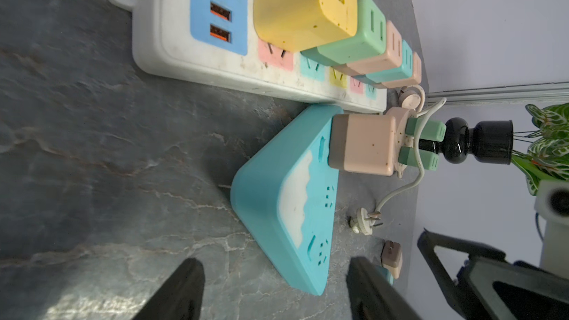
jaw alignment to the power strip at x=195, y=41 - 3 cm to the left, 8 cm up
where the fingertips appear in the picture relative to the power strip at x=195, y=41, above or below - below
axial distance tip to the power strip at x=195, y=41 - 5 cm
